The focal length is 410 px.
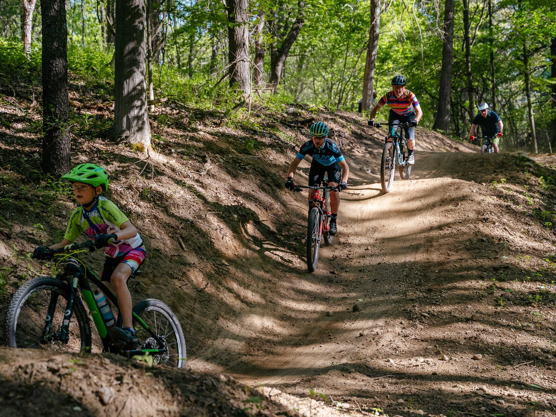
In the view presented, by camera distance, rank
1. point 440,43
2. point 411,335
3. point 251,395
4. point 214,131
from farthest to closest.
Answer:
point 440,43 > point 214,131 > point 411,335 > point 251,395

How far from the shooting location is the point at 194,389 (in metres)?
2.99

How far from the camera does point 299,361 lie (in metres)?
5.24

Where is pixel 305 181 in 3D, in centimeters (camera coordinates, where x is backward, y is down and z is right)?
(-1174, -78, 80)

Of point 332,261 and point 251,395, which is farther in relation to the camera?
point 332,261

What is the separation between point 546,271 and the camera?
7.19 meters

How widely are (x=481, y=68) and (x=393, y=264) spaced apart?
87.1ft

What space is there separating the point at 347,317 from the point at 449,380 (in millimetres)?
2123

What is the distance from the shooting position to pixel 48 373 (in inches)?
102

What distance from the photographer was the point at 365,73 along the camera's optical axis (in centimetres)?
1918

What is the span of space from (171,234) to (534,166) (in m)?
9.79

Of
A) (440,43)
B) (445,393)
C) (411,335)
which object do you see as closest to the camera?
(445,393)

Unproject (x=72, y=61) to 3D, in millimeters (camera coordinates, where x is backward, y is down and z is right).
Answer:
(-11807, -4250, -5941)

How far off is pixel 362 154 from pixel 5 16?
491 inches

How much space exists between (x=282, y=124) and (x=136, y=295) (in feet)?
29.7

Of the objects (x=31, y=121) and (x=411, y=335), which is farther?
(x=31, y=121)

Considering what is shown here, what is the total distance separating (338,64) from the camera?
122 feet

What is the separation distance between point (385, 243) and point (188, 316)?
5046 mm

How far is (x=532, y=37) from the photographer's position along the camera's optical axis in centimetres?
2175

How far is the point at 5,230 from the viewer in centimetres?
502

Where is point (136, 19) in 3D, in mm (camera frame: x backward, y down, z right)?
(-8159, -3764, -2828)

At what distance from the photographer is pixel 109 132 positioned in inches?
325

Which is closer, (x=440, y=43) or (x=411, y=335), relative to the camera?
(x=411, y=335)
